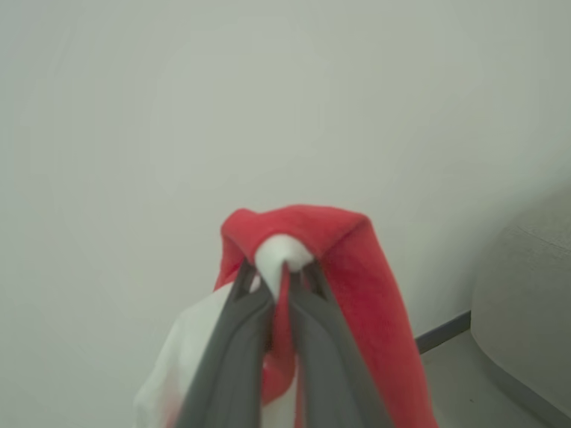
Which of the spot at x=269, y=38 and the spot at x=407, y=57 is at the front, depth-wise? The spot at x=269, y=38.
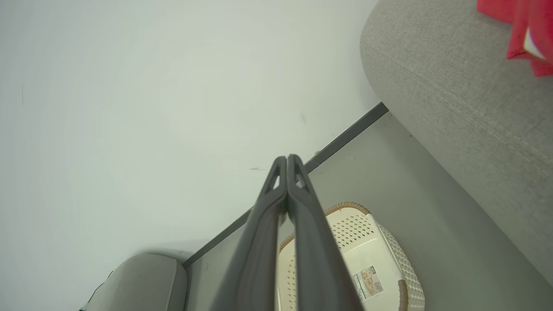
Which of the spot at x=252, y=68 and the spot at x=170, y=20 is at the front, depth-wise? The spot at x=170, y=20.
